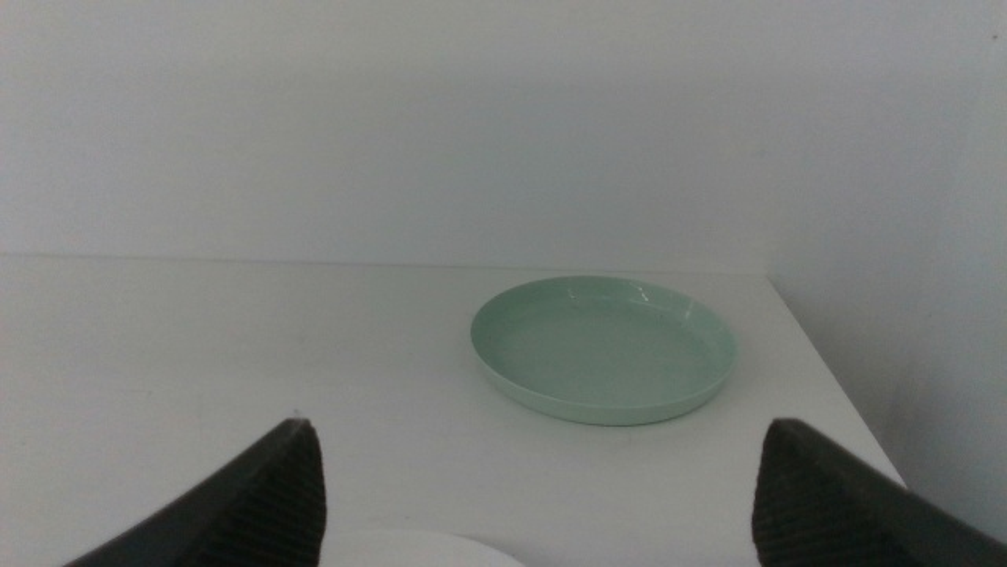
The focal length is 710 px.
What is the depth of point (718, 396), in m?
0.48
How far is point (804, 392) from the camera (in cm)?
48.5
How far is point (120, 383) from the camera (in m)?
0.46
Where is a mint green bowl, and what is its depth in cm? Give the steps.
Location: (606, 347)
Opposite edges: (475, 351), (735, 351)
Apparent size = 735 − 475 = 260 px
Real size ≈ 18.1 cm
Depth = focal length × real size ÷ apparent size = 710 × 18.1 ÷ 260 = 49.4 cm
